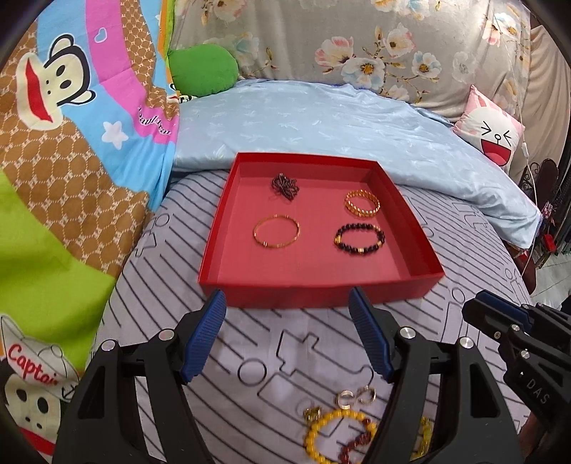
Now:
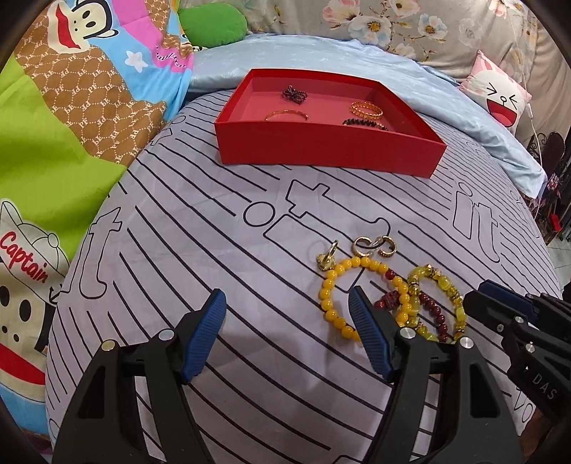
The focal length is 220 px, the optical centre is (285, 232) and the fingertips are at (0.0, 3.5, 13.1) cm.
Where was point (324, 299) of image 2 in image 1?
[308, 445]
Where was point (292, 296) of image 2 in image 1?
[283, 442]
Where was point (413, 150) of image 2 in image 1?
[408, 285]
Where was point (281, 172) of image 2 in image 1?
[272, 320]
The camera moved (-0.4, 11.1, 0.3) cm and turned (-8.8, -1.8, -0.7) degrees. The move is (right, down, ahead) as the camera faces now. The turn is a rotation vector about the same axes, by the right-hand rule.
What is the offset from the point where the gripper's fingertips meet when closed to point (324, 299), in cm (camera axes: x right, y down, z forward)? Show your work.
Same point in image 1: (308, 445)
Lens distortion: too large to triangulate
Depth by eye ≈ 13.5 cm
Right of the camera ≈ 2.5 cm
Down from the camera ≈ 4.3 cm
Offset = (right, down, depth) − fingertips = (2.5, 4.3, 13.5) − (0.0, 3.5, 13.1) = (2.5, 0.8, 0.4) cm
Between the fingers? maybe
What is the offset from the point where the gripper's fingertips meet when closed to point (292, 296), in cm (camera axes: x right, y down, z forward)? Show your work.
Same point in image 1: (283, 442)
Lens distortion: too large to triangulate
Depth by eye ≈ 13.9 cm
Right of the camera ≈ 0.5 cm
Down from the camera ≈ 4.2 cm
Offset = (right, down, depth) − fingertips = (0.5, 4.2, 13.9) − (0.0, 3.5, 13.1) = (0.5, 0.7, 0.8) cm
Between the fingers? maybe
